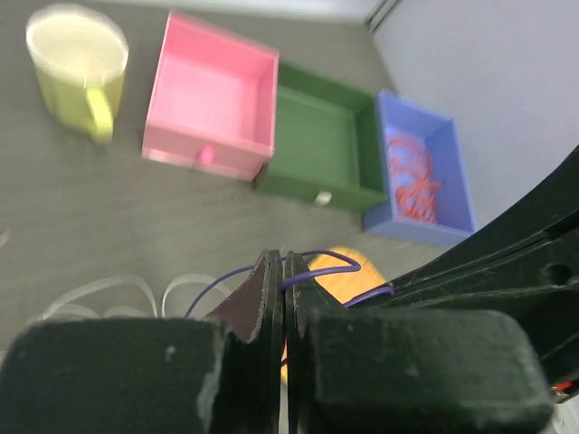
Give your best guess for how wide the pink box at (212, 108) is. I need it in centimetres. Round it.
17 centimetres or so.
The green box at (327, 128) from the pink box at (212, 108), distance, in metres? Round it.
Just about 0.19 metres.
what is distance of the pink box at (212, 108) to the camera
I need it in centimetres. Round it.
50 centimetres or so.
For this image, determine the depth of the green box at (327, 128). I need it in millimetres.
Approximately 591 millimetres.
